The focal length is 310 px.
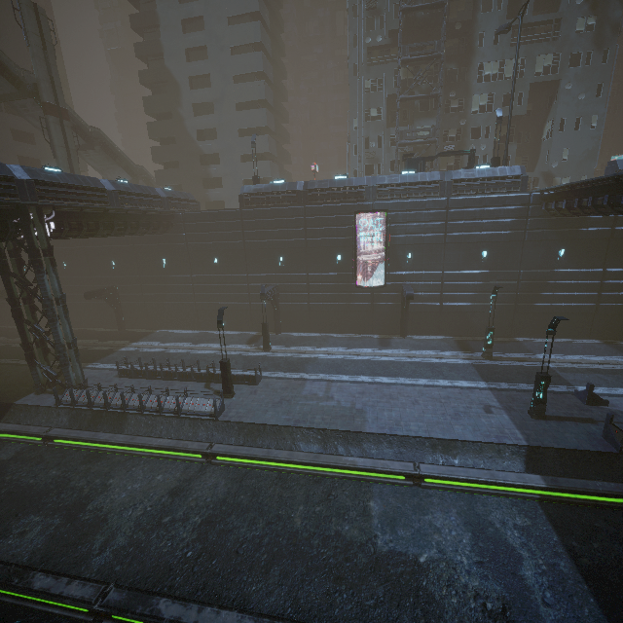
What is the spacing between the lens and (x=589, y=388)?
17000 millimetres

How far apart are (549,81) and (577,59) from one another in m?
2.84

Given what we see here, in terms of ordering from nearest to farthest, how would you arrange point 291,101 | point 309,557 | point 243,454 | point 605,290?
point 309,557
point 243,454
point 605,290
point 291,101

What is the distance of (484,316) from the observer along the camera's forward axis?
27.5 m

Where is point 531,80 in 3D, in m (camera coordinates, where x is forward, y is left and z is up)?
(33.50, -23.61, 24.86)

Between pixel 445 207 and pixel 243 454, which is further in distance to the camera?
pixel 445 207

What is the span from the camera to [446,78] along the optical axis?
34.8 metres

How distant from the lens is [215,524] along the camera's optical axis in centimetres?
1245

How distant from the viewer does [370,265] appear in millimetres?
28078

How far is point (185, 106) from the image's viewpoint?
40.7 m

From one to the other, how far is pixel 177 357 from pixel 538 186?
4298 cm

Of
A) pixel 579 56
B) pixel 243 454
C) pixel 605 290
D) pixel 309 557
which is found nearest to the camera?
pixel 309 557

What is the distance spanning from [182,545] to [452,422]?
13.3 m

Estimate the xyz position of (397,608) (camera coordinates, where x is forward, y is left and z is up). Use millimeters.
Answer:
(9469, -2619, -9040)

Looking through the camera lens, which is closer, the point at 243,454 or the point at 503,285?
the point at 243,454

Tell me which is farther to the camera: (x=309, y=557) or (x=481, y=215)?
(x=481, y=215)

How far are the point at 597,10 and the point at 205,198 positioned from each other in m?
47.2

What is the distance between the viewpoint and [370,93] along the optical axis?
36562 mm

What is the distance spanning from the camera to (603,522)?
38.9 feet

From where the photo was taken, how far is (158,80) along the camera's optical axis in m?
40.5

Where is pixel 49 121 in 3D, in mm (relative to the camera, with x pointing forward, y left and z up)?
(29047, 24463, 17746)

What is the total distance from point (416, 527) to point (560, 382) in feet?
48.0

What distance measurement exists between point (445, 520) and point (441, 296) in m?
19.4
